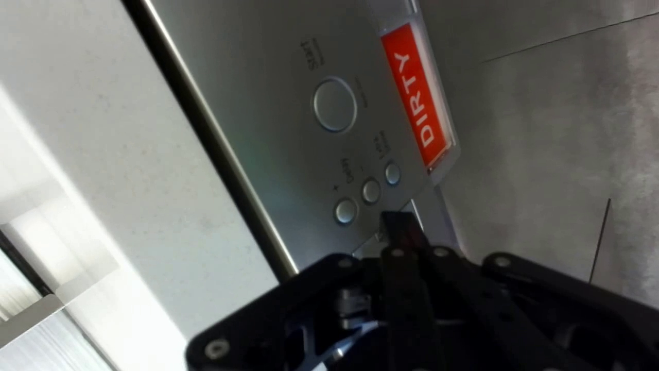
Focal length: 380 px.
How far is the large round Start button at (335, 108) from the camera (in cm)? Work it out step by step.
Real size ≈ 2.2 cm
Edges: (335, 79), (335, 132)
Size in pixels = 132 − 79 = 53 px
Distance = focal length × real size ÷ size in pixels = 380 × 2.2 ÷ 53 = 15.8 cm
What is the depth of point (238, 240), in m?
0.133
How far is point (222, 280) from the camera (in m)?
0.128
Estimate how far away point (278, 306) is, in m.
0.100
